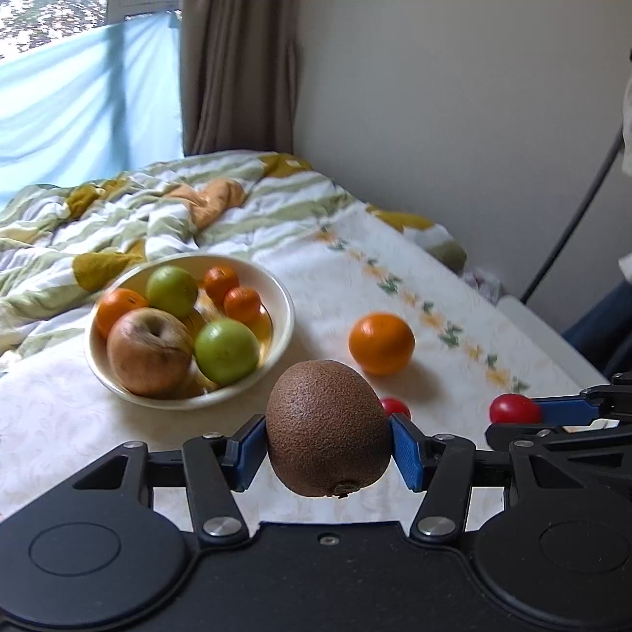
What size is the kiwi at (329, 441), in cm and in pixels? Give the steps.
Real size ≈ 5.4 cm
Edges: (324, 360), (333, 496)
Apparent size = √((333 - 324)² + (496 - 360)²) = 136 px
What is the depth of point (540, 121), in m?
0.598
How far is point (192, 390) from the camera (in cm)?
27.3
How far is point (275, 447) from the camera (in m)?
0.128
